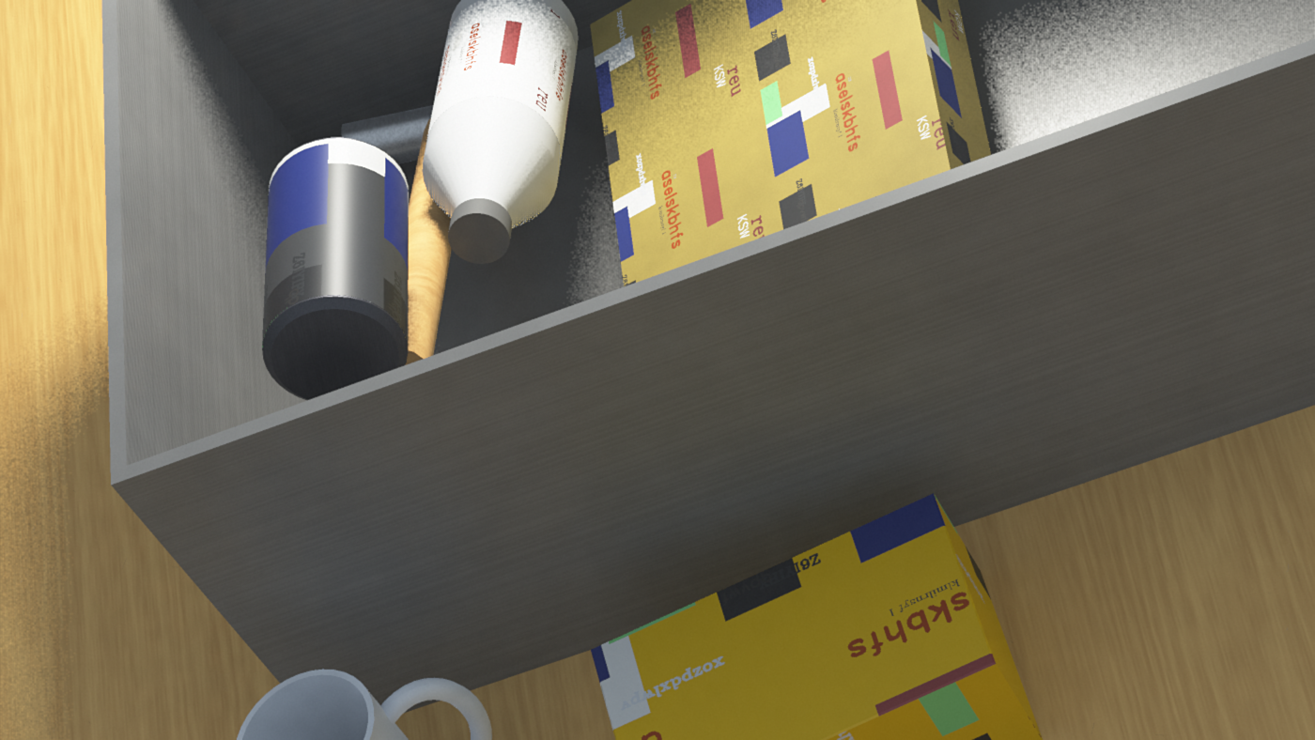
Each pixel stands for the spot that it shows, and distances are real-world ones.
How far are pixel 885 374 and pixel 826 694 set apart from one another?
0.146m

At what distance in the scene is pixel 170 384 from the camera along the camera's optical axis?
1968 mm

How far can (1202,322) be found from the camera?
1.868 m

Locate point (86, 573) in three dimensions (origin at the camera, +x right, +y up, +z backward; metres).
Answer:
(-0.295, -0.105, -2.166)

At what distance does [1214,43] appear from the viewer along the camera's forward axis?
207.2 cm

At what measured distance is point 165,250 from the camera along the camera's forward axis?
6.642 ft

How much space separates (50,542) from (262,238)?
195 millimetres

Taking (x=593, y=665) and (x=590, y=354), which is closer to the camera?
(x=590, y=354)

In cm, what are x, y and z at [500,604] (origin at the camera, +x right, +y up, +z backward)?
(-7.4, -11.0, -196.9)

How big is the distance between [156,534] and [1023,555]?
398 mm

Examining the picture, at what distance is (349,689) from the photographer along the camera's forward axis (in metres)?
1.914

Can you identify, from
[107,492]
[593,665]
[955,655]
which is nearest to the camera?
[955,655]

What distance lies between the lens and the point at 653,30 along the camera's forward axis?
2150 millimetres

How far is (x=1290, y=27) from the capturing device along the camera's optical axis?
2.058 m

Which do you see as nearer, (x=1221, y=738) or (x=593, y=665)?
(x=1221, y=738)

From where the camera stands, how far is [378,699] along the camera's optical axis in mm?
2014

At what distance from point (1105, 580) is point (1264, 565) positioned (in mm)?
75
